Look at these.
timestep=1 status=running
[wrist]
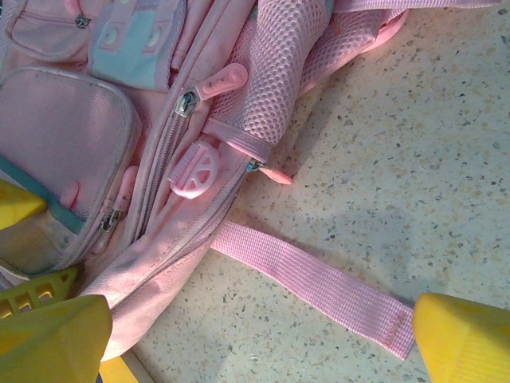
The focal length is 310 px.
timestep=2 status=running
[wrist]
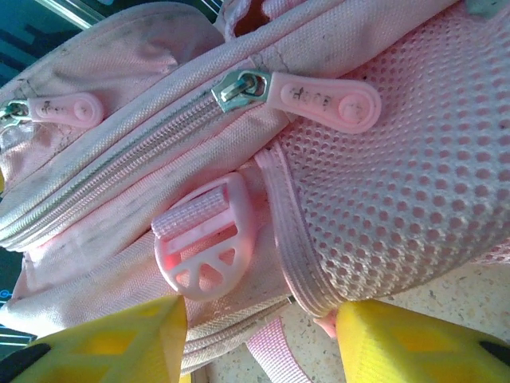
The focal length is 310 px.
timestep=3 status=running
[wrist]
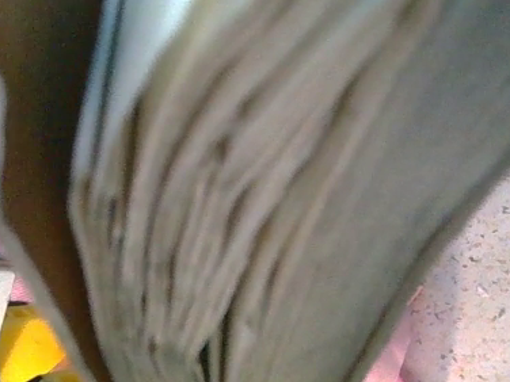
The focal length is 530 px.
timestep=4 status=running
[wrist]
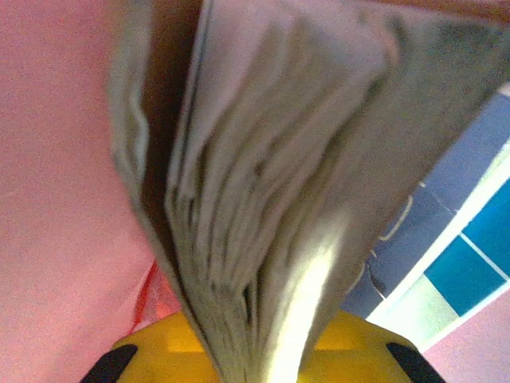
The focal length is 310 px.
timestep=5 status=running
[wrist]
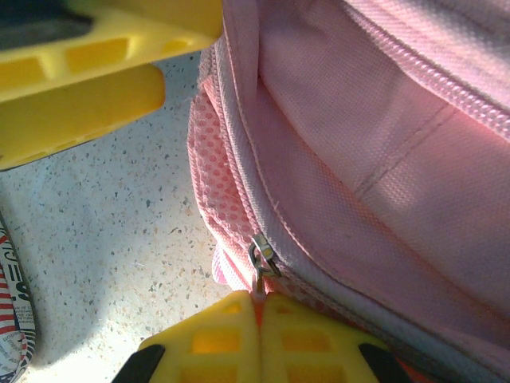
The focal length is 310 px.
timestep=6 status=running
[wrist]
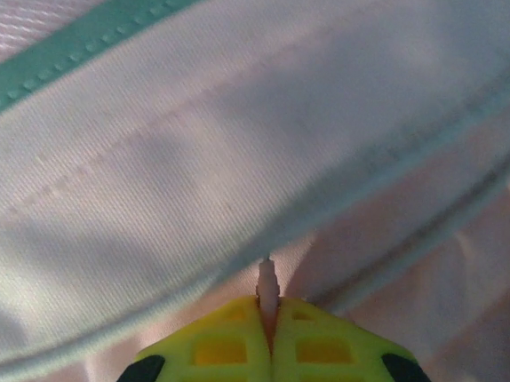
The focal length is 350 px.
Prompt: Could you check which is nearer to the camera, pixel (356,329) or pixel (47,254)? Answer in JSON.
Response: {"estimate": "pixel (356,329)"}

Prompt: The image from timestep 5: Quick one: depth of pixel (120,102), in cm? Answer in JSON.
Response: {"estimate_cm": 11.2}

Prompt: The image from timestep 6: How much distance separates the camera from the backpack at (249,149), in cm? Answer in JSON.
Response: {"estimate_cm": 9.6}

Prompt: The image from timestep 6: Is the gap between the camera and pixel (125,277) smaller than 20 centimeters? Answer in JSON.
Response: {"estimate": true}

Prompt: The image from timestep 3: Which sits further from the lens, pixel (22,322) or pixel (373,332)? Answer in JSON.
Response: {"estimate": "pixel (22,322)"}

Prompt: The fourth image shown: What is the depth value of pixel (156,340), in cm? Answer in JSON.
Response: {"estimate_cm": 6.6}

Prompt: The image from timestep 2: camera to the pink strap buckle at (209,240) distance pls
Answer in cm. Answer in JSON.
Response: {"estimate_cm": 10.0}

